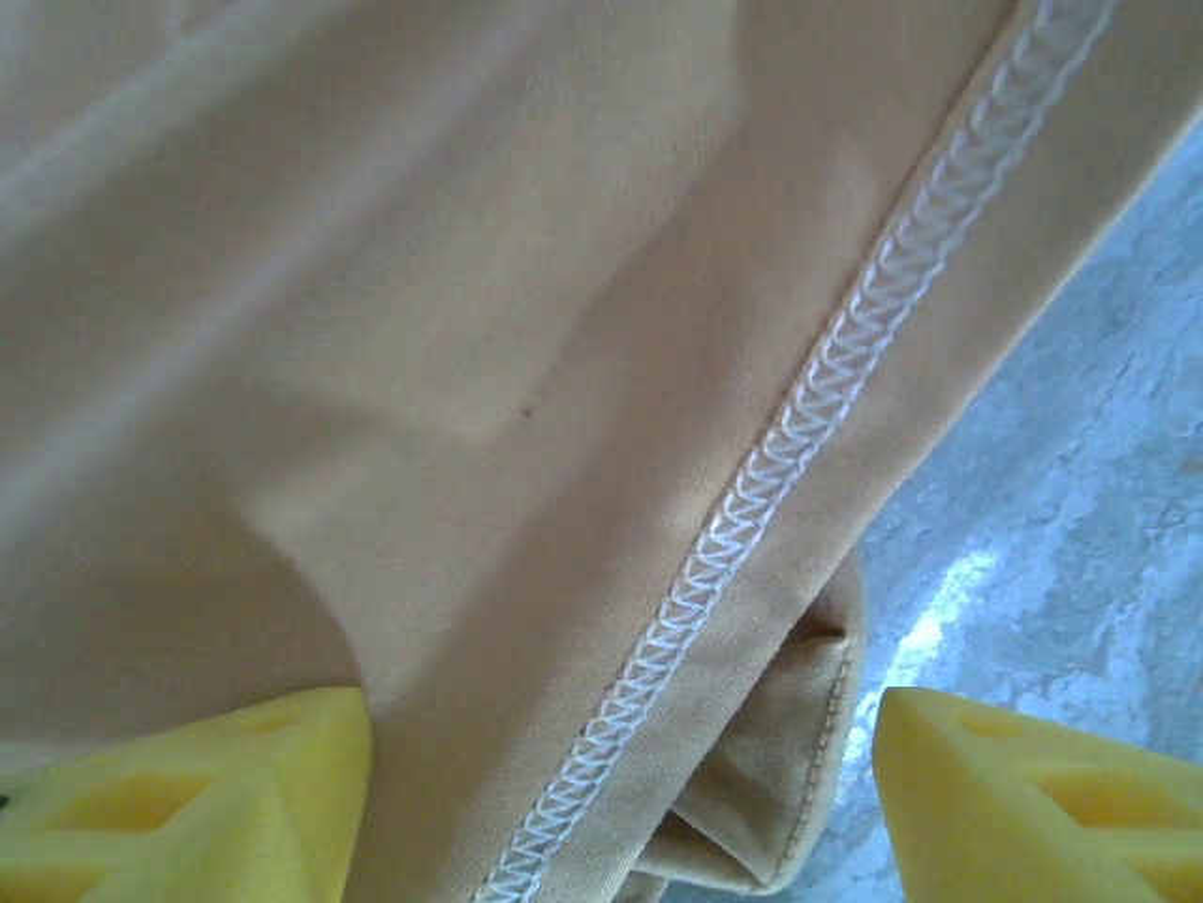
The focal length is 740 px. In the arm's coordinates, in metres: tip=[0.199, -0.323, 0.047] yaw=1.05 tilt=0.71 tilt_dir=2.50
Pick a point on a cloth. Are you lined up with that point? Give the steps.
Cloth: pixel (416, 311)
Spot straight below the gripper: (621, 730)
Error right in the image ≈ -0.026 m
Error up in the image ≈ 0.048 m
Image right, in the arm's axes = (cos(yaw), sin(yaw)) = (cos(1.05), sin(1.05)) = (0.498, 0.867)
Image up, in the arm's axes = (-sin(yaw), cos(yaw)) = (-0.867, 0.498)
Move = error right * image right + error up * image up = -0.026 * (0.498, 0.867) + 0.048 * (-0.867, 0.498) = (-0.055, 0.001) m
Goal = tip + move = (0.199, -0.323) + (-0.055, 0.001) = (0.144, -0.322) m
Distance to move = sqrt((-0.055)^2 + 0.001^2) = 0.055 m
Lined up (within 0.02 m)? 0.055 >= 0.02, so no
